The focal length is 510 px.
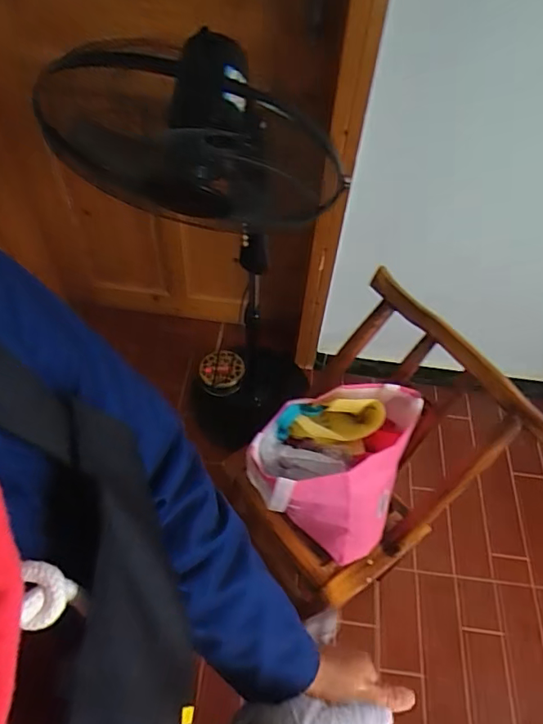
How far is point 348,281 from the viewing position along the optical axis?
142.1cm

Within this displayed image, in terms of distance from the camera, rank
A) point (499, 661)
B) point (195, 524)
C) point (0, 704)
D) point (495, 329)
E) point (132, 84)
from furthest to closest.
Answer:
point (495, 329)
point (499, 661)
point (132, 84)
point (195, 524)
point (0, 704)

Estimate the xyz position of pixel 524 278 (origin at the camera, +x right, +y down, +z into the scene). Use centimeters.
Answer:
(57.9, -19.2, 115.9)

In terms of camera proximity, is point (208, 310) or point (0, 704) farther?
point (208, 310)

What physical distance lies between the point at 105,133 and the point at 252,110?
0.21 metres

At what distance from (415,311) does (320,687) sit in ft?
2.16

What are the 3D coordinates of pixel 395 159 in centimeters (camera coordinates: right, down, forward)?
(24.5, -40.1, 100.3)

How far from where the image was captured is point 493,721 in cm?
110.4

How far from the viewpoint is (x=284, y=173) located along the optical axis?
2.489ft

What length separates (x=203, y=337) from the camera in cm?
182.4

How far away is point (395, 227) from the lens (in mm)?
1196

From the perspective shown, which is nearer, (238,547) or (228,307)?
(238,547)

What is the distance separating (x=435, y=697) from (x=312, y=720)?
95.7 cm

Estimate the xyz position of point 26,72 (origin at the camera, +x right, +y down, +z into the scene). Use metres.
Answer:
(-0.548, -0.649, 1.133)

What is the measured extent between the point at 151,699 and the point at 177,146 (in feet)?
2.20

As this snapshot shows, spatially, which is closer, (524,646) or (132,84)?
(132,84)

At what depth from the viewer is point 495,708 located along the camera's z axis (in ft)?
3.67

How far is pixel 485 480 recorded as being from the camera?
140.9cm

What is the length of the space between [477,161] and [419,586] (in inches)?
39.11

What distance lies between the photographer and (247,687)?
425 millimetres

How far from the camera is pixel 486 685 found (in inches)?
45.10

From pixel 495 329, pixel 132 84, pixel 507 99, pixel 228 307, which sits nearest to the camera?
pixel 507 99

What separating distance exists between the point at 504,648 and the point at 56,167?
1668mm
